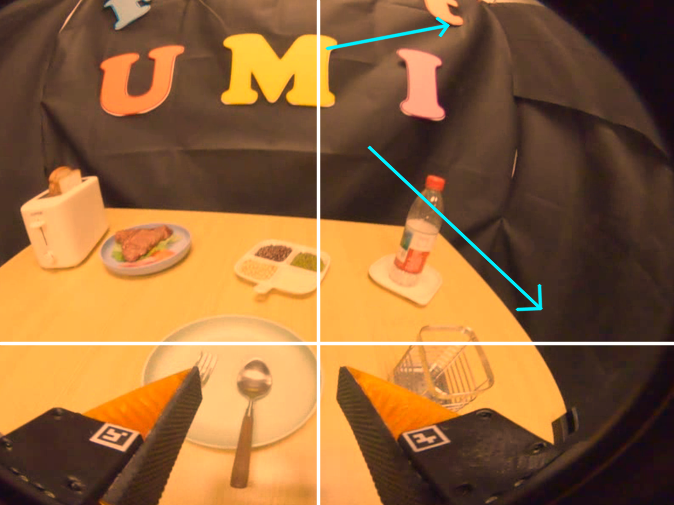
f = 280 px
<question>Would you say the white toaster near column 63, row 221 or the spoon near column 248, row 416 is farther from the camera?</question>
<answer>It would be the white toaster.</answer>
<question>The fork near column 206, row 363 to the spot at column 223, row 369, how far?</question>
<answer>Somewhere around 2 centimetres.</answer>
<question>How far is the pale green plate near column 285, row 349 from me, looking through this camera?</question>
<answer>Looks like 32 centimetres.</answer>
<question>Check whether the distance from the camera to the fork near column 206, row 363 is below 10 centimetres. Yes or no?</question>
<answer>No</answer>
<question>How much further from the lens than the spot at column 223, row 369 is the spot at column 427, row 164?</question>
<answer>The spot at column 427, row 164 is farther by 64 centimetres.</answer>
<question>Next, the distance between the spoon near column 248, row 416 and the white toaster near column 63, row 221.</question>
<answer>Estimated: 50 centimetres.</answer>
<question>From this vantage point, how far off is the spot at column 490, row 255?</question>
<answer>Somewhere near 102 centimetres.</answer>
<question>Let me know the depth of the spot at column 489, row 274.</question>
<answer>It's 103 centimetres away.</answer>
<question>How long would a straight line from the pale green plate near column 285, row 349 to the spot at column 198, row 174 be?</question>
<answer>My estimate is 72 centimetres.</answer>
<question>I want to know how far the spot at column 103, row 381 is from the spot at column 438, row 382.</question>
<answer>It comes to 42 centimetres.</answer>
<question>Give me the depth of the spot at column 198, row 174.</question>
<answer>About 76 centimetres.</answer>
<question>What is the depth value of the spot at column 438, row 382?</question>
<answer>That's 30 centimetres.</answer>
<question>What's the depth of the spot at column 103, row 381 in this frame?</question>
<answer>Approximately 20 centimetres.</answer>
